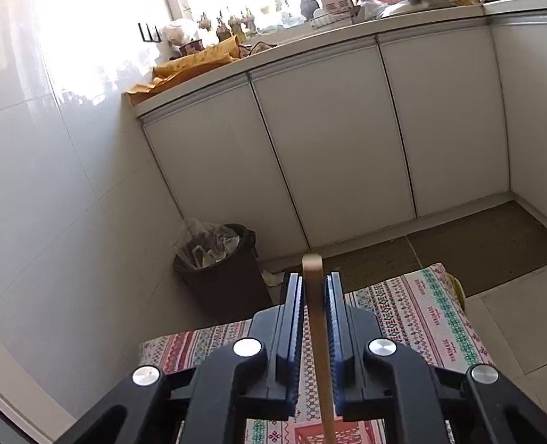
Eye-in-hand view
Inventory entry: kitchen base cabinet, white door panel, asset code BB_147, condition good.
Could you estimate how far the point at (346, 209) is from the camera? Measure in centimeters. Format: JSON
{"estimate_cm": 109.8}
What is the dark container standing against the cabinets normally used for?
It is used for collecting rubbish.
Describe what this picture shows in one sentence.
A tilted view of a kitchen with pale cabinets under a cluttered counter, a dark bin and a striped, patterned rug on the floor, and a black gripper with a wooden stick in front.
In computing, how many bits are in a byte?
Eight bits
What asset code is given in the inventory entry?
BB_147
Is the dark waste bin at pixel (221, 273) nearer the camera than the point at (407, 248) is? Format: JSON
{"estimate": true}
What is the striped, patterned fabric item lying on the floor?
A rug
